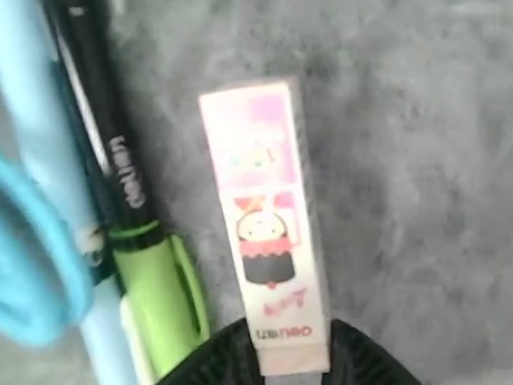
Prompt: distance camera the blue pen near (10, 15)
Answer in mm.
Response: 94

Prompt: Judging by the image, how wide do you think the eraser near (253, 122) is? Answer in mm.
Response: 18

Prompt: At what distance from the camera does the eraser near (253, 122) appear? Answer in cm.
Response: 9

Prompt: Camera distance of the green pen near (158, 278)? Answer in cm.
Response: 12

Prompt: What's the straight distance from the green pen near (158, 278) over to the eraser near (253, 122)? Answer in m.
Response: 0.05

